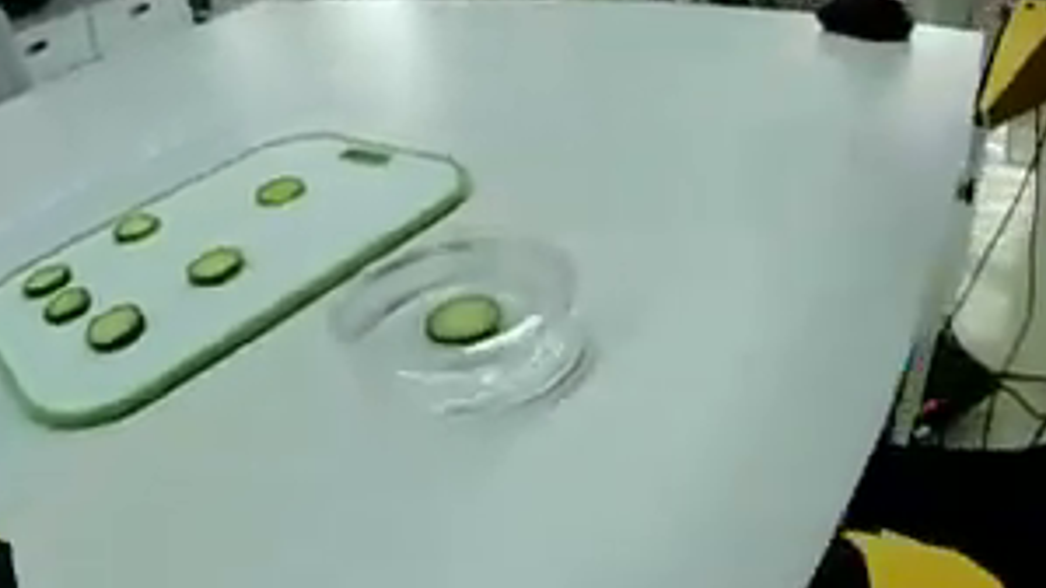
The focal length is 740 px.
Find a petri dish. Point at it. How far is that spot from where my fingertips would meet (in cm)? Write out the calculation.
Where the fingertips would meet: at (401, 474), depth ≈ 12.4 cm
Petri dish: at (467, 323), depth ≈ 31.3 cm
Forward = object depth - fingertip depth = 31.3 - 12.4 = 18.9 cm
Right of the fingertips ≈ 2.4 cm
Down from the fingertips ≈ 0.7 cm
Total distance = √(forward² + right² + down²) = √(18.9² + 2.4² + 0.7²) = 19.1 cm
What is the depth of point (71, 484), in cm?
26.3
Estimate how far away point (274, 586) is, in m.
0.210
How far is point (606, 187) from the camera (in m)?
0.421
